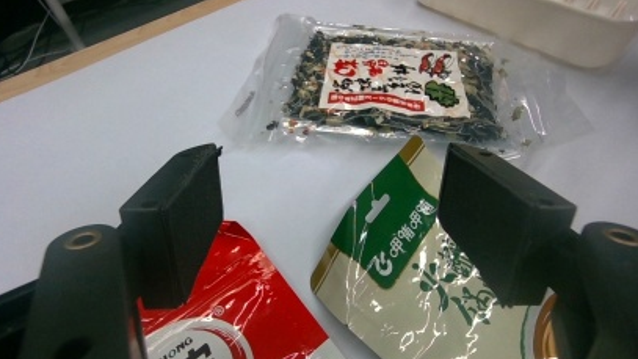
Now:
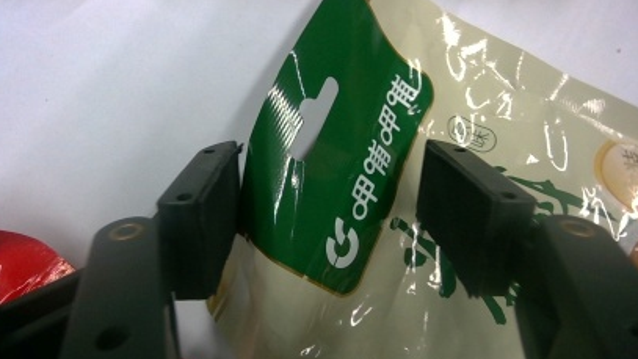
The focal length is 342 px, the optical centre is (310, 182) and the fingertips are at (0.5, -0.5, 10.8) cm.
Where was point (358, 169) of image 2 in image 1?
[394, 233]
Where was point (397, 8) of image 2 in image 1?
[425, 172]
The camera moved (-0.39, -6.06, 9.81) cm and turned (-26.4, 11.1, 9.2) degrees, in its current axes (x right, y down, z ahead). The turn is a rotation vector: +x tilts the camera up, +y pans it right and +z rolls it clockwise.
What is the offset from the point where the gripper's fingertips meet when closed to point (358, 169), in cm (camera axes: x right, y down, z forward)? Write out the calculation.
In image 1: (394, 233)
Lens distortion: small
Corrected for the turn = (394, 233) rotated by (26.4, -11.1, -9.2) degrees = (322, 63)
Parallax in y = 63 - 169 = -106 px
Pixels from centre = 63 - 182 = -119 px
Depth = (focal length × move down - pixels from centre × move ahead) / parallax = (342 × (-6.06) - (-119) × 9.81) / (-106) = (-2072.52 - (-1167.39)) / (-106) = -905.13 / (-106) = 8.5 cm
Right of the camera = (x - centre x) × depth / focal length = (358 - 310) × 8.5 / 342 = 1.2 cm
Down from the camera = (y - centre y) × depth / focal length = (169 - 182) × 8.5 / 342 = -0.3 cm
Offset = (right, down, depth) - fingertips = (1.2, -0.3, 8.5) - (0.5, -0.5, 10.8) = (0.7, 0.2, -2.3) cm
Is that point where the fingertips would close? yes
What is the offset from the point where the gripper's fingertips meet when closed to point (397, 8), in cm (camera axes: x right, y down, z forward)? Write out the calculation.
In image 1: (425, 172)
Lens distortion: small
Corrected for the turn = (425, 172) rotated by (26.4, -11.1, -9.2) degrees = (348, -11)
Parallax in x = 348 - 397 = -49 px
Pixels from centre = 348 - 310 = 38 px
Depth = (focal length × move right - pixels from centre × move ahead) / parallax = (342 × (-0.39) - 38 × 9.81) / (-49) = (-133.38 - 372.78) / (-49) = -506.16 / (-49) = 10.3 cm
Right of the camera = (x - centre x) × depth / focal length = (397 - 310) × 10.3 / 342 = 2.6 cm
Down from the camera = (y - centre y) × depth / focal length = (8 - 182) × 10.3 / 342 = -5.2 cm
Offset = (right, down, depth) - fingertips = (2.6, -5.2, 10.3) - (0.5, -0.5, 10.8) = (2.1, -4.7, -0.5) cm
Is that point where the fingertips would close? no
